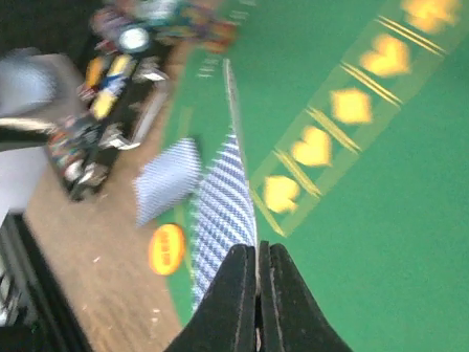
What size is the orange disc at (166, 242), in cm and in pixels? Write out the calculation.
Real size ~ 4.8 cm
Edge pixels: (166, 224), (166, 275)
Size in pixels = 275 - 224 = 51 px
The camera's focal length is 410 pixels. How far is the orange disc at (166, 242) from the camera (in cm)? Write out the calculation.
Depth = focal length * real size / size in pixels = 410 * 4.8 / 51 = 38.6 cm
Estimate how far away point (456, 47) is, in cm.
27.5
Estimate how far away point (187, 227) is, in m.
0.399
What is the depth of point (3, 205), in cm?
74.2
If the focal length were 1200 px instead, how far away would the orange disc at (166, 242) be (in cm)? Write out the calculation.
Depth = focal length * real size / size in pixels = 1200 * 4.8 / 51 = 112.9 cm
